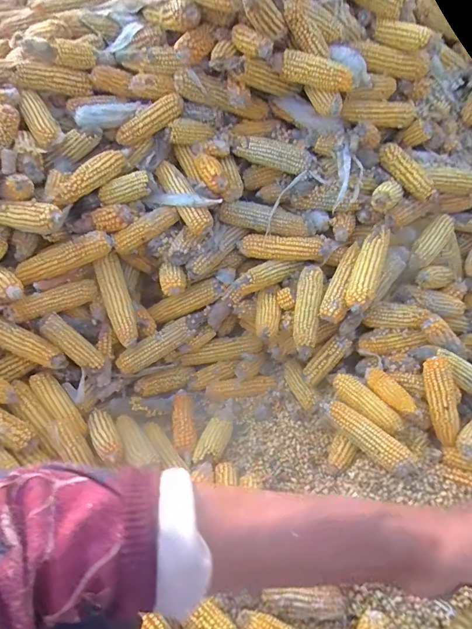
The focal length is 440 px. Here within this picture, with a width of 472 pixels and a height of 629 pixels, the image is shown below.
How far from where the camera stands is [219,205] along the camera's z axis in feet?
2.747

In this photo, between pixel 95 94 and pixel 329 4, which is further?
pixel 95 94

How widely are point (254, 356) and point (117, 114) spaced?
21.76 inches

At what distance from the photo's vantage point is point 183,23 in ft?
2.366

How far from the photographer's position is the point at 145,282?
3.463ft

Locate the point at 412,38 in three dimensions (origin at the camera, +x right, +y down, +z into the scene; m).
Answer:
(0.305, -0.479, 0.757)

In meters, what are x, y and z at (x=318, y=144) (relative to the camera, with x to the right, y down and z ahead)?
(0.152, -0.313, 0.806)

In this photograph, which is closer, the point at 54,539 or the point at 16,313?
the point at 54,539

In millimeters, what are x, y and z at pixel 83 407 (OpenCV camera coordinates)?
(-300, 184, 862)

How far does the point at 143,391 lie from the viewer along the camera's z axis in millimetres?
903

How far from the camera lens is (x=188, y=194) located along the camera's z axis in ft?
2.636

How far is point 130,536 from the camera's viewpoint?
21.1cm

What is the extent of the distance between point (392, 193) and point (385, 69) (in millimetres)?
232

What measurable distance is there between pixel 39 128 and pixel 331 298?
1.952ft

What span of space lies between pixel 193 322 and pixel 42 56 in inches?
21.74

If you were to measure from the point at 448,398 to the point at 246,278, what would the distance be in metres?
0.412

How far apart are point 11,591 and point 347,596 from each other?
0.595 metres

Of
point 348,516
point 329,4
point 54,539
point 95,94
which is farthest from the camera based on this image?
point 95,94

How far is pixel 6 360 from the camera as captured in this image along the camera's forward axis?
828mm

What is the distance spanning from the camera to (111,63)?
81.1 centimetres

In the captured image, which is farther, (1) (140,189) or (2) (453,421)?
(1) (140,189)

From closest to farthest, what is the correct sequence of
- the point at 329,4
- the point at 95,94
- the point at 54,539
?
the point at 54,539 < the point at 329,4 < the point at 95,94

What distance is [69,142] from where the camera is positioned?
31.72 inches
